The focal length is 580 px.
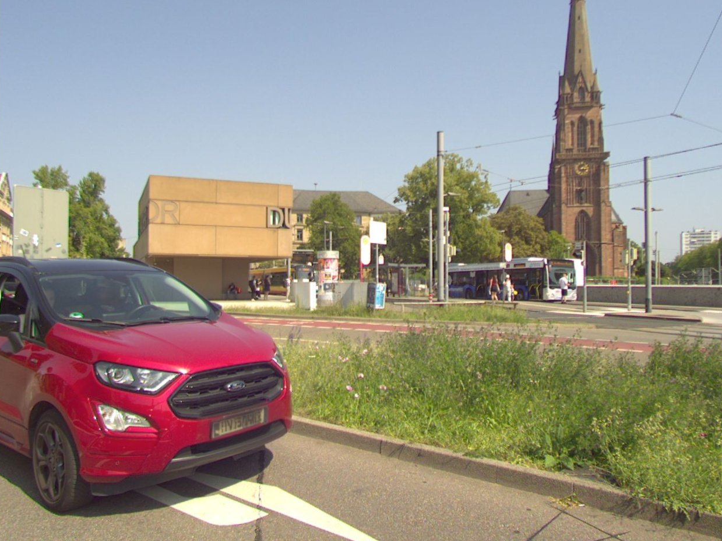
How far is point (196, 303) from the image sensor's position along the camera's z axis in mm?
4918

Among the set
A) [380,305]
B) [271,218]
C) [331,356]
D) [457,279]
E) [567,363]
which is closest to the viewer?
[567,363]

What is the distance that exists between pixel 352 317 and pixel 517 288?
72.2ft

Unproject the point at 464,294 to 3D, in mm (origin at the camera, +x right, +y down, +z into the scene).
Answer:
(7964, 1787, 45711)

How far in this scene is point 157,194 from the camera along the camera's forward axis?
114 ft

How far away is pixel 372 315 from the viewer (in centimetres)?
2038

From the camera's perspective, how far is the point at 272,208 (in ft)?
124

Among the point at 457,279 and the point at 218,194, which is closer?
the point at 218,194

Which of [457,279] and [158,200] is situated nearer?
[158,200]

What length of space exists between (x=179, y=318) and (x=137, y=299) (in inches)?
53.2

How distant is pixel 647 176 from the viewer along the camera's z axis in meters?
27.8

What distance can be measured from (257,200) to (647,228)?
2229 centimetres

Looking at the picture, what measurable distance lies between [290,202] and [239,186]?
137 inches

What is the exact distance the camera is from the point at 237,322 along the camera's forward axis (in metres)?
4.54

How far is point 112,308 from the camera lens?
5.28 meters

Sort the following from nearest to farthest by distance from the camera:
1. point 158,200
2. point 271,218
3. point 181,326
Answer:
1. point 181,326
2. point 158,200
3. point 271,218

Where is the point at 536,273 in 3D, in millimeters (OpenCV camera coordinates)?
(12039, 201, 40728)

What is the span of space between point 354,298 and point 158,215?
1769 cm

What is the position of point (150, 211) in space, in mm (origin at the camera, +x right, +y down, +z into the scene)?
(-12773, -3455, 34434)

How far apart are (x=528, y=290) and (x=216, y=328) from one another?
37.0m

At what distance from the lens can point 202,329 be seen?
4102 mm

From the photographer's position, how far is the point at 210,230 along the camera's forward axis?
35.9 m

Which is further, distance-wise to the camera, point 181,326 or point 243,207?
point 243,207
